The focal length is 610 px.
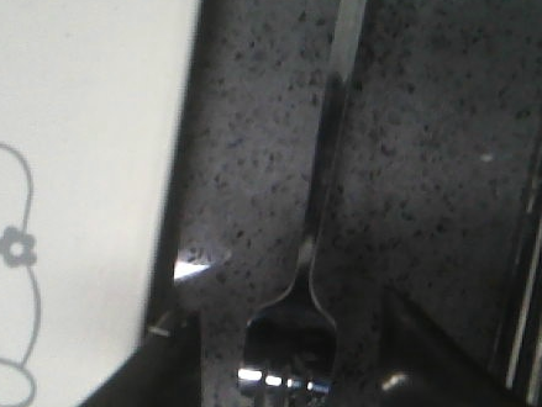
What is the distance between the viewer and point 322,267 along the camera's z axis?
16.8cm

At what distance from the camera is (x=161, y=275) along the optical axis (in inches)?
6.73

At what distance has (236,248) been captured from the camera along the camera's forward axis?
17.0 cm

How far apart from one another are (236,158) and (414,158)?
0.049 metres

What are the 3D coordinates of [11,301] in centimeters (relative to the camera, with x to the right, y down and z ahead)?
(-7.2, 2.7, 17.2)

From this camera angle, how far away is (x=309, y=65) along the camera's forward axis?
0.547ft

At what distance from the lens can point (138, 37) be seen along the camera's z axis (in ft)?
0.548

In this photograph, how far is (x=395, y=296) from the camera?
0.511 feet

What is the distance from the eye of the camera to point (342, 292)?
0.553 feet

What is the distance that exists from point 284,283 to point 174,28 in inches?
3.00

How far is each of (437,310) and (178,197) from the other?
0.256 ft

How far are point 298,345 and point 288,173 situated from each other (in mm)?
47

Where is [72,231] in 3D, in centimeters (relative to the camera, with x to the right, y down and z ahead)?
(-5.5, 0.8, 17.0)

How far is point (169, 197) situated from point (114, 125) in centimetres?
2.5

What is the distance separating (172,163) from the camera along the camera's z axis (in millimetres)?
167

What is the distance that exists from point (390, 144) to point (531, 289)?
0.054 meters

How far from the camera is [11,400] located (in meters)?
0.174

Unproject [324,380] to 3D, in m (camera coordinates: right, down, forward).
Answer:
(0.014, 0.047, 0.165)
